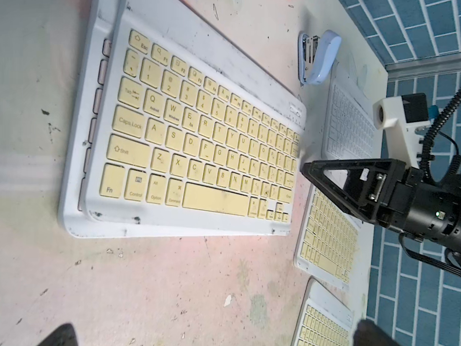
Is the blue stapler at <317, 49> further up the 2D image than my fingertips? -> Yes.
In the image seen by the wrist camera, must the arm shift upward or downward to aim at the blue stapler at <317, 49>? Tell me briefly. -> Should be up.
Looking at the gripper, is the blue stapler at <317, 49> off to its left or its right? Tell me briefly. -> I'd say right.
